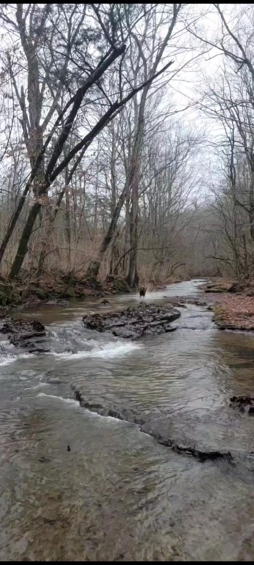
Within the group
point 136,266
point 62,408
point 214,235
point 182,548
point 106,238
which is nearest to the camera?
point 182,548

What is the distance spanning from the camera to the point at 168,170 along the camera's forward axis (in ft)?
104

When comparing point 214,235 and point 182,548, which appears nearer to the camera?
point 182,548

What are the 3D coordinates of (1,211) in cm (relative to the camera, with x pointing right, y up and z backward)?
(-517, 292, -1435)

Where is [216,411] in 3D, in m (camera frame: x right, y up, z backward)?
(1.04, -1.49, -4.04)

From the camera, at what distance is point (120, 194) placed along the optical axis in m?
20.8

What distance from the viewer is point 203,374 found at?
5363mm

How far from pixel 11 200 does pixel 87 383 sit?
11124 mm

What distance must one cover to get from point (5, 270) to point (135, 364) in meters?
9.42

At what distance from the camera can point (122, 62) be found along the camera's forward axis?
11828 millimetres

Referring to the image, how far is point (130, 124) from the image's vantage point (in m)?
20.5

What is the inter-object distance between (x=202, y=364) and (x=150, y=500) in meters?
3.57

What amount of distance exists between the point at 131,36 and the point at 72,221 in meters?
9.70

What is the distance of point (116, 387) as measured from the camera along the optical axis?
482 cm

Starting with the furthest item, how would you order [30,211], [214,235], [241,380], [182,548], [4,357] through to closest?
[214,235], [30,211], [4,357], [241,380], [182,548]

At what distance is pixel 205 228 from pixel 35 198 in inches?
1526

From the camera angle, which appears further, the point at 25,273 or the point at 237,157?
the point at 237,157

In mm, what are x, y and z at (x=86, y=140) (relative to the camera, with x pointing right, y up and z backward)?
(-1442, 5045, -12328)

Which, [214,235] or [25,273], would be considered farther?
[214,235]

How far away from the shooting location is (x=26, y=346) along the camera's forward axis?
700 cm

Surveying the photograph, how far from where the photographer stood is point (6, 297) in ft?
39.1

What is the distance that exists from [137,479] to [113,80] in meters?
15.4

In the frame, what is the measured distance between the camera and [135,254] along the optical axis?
67.5 ft
